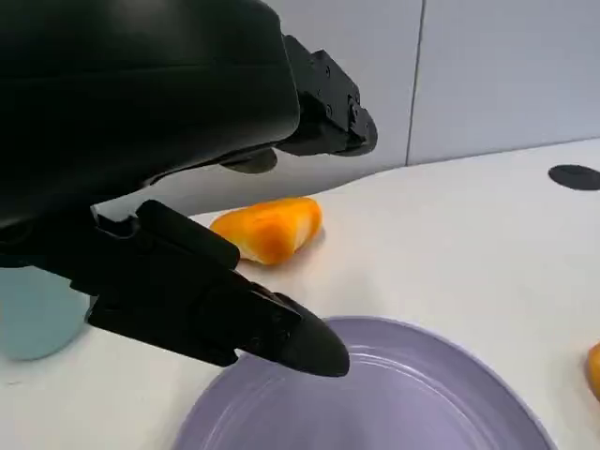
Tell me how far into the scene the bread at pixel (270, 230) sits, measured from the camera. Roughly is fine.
31cm
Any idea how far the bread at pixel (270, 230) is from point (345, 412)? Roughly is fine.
15cm
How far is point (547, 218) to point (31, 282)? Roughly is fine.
44cm
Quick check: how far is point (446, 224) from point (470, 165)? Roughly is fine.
13cm
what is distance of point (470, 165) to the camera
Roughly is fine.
46cm
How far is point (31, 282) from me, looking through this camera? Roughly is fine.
25cm
